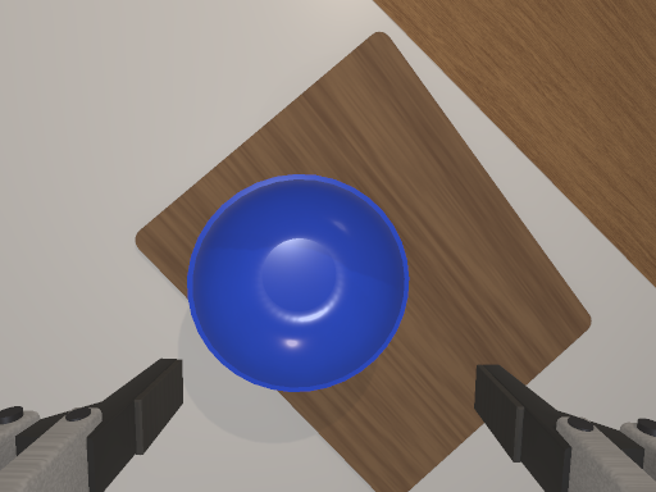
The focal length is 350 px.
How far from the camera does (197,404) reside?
25.7 centimetres

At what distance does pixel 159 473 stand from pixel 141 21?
1.030 ft

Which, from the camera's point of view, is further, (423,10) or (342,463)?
(423,10)

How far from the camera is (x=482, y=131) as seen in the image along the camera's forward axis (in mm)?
264

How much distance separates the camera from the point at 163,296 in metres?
0.246

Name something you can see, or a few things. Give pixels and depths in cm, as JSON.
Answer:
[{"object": "bowl", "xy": [297, 282], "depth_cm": 25.1}]

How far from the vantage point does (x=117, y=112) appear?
9.04 inches

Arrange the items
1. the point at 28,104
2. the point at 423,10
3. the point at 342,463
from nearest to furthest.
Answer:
1. the point at 28,104
2. the point at 342,463
3. the point at 423,10

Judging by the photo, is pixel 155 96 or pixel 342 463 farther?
pixel 342 463

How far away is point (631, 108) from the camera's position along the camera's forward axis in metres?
1.041

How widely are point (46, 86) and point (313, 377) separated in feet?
0.827

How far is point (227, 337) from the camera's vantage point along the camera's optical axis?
0.227 m

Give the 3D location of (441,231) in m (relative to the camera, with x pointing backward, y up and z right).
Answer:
(-0.265, 0.011, 0.086)

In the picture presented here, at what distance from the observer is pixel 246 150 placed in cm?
24.0

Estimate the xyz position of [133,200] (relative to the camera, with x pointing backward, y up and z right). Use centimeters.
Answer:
(-23.7, 3.1, -13.1)

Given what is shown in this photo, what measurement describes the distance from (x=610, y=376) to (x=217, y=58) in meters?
0.402

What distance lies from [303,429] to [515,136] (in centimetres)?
102.4

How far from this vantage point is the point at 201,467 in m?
0.263
